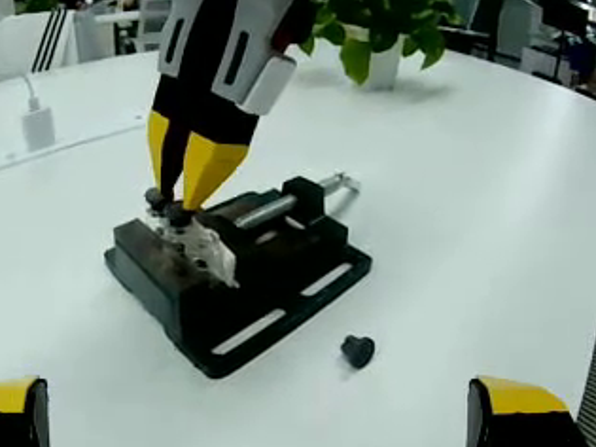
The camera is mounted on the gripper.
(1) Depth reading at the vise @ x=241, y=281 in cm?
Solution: 22.8
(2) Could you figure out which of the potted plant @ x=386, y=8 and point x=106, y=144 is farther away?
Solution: potted plant @ x=386, y=8
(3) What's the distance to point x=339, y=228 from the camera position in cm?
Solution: 29.3
